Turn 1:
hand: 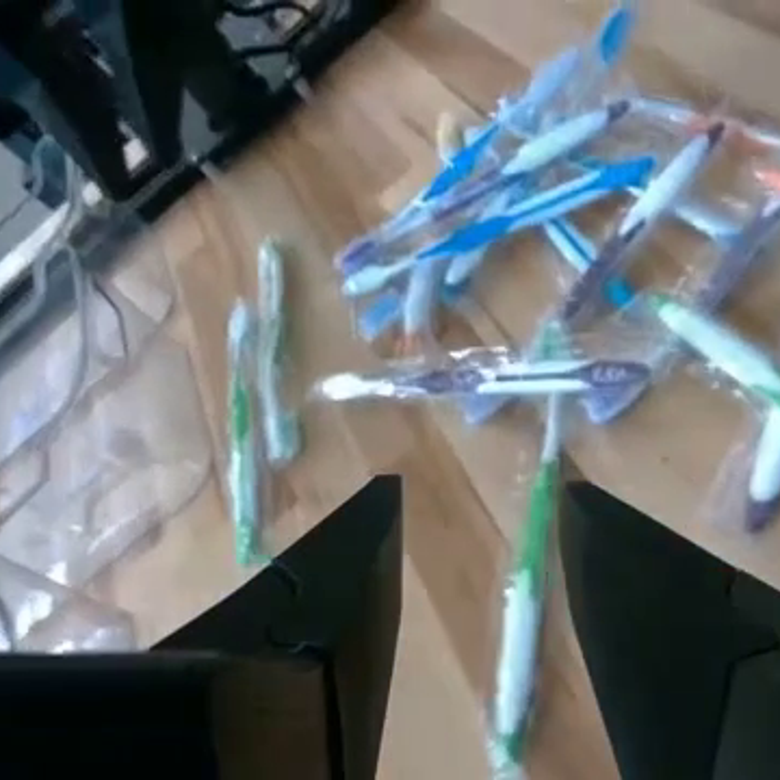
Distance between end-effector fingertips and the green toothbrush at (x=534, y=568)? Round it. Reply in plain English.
From the end effector fingertips to the green toothbrush at (x=534, y=568) it is 0.19 metres.
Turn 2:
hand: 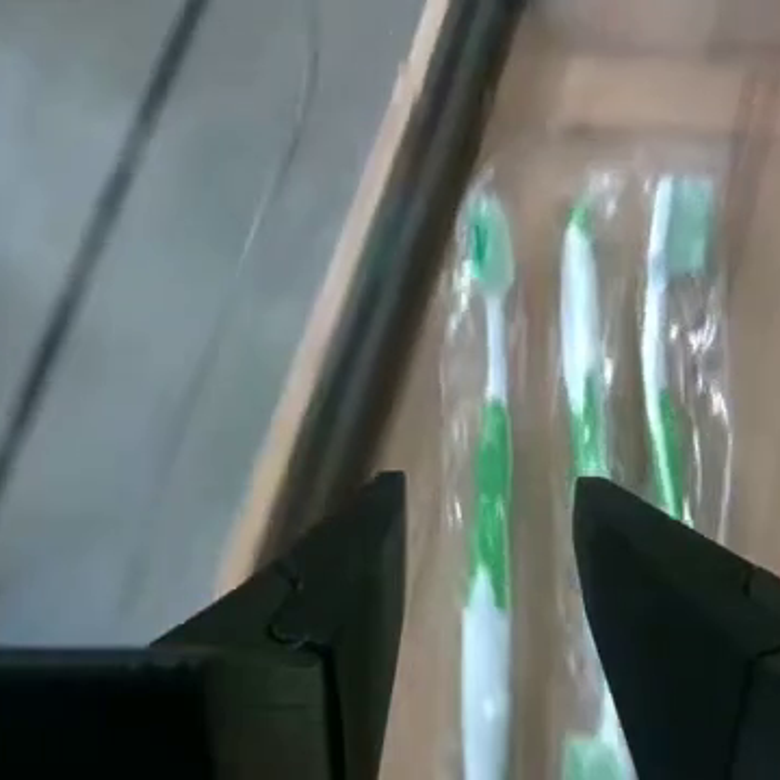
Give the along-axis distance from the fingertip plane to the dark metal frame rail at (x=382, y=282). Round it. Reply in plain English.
Measured along the approach axis, the fingertips are short of the dark metal frame rail at (x=382, y=282) by 0.13 metres.
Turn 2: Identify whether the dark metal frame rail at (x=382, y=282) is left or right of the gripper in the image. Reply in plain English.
Relative to the gripper, the dark metal frame rail at (x=382, y=282) is on the left.
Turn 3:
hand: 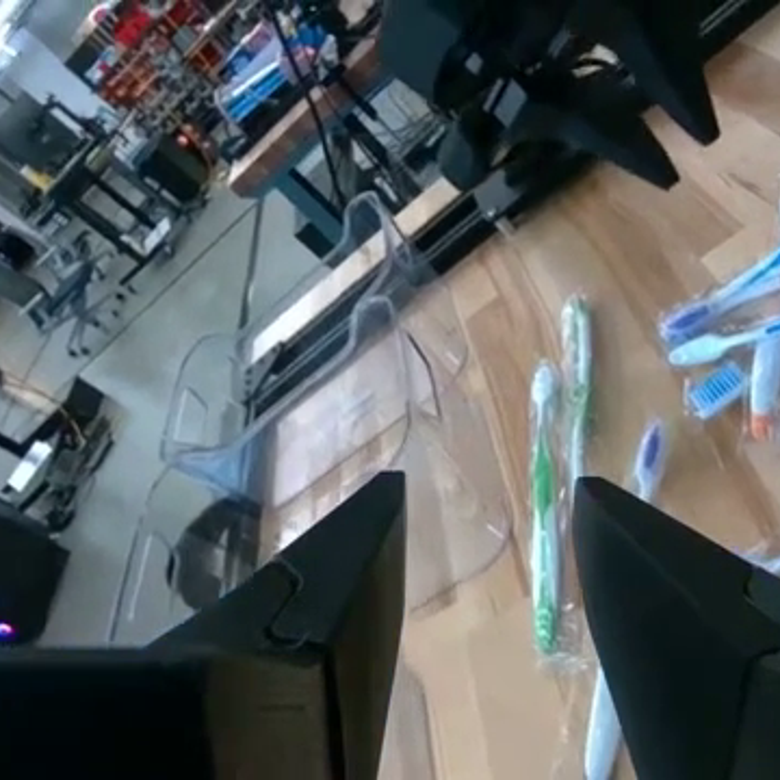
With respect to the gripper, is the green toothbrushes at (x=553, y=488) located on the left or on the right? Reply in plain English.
For alignment with the green toothbrushes at (x=553, y=488), the direction of travel is right.
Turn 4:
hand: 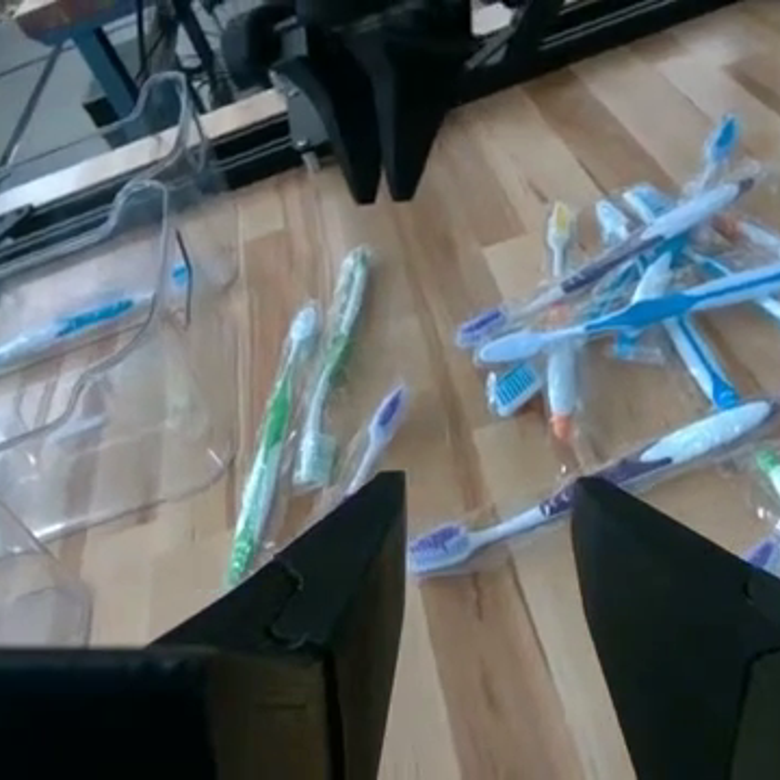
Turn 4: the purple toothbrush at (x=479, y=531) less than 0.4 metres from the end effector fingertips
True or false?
True.
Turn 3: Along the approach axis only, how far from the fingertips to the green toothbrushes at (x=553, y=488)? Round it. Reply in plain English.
Along where the gripper points, the separation between its tips and the green toothbrushes at (x=553, y=488) is 0.26 metres.
